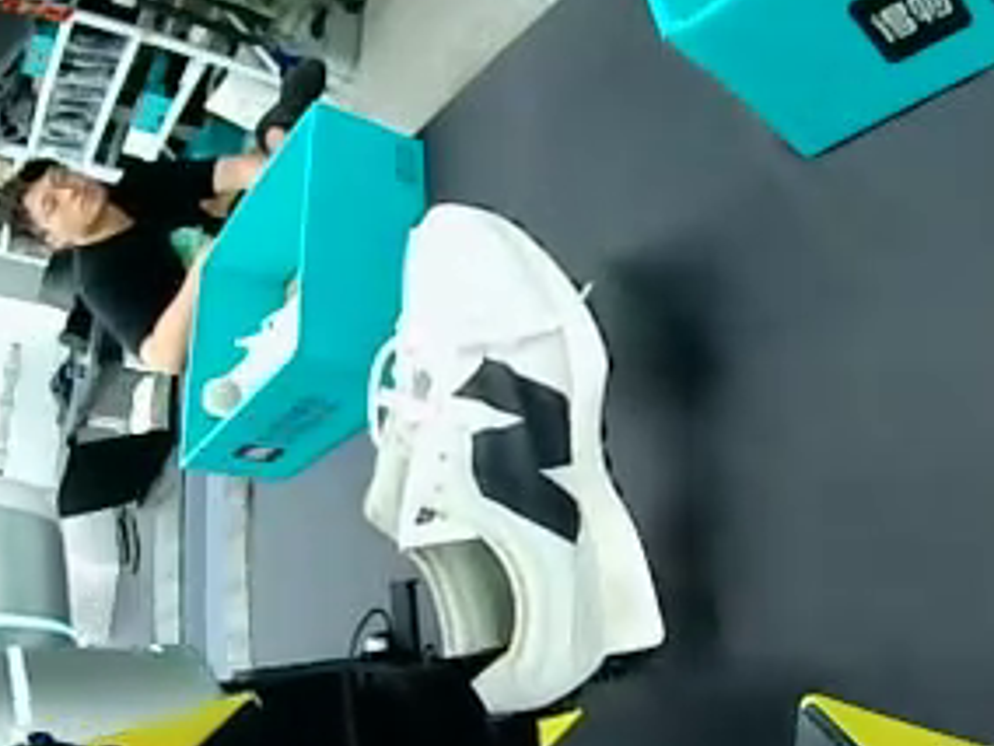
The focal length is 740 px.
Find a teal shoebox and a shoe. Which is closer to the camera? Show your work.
Teal shoebox: at (313, 243), depth ≈ 63.6 cm
Shoe: at (491, 481), depth ≈ 35.7 cm
Comparison: 35.7 < 63.6
Closer: shoe
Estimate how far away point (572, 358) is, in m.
0.394
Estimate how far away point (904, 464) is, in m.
0.342
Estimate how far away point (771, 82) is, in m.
0.343
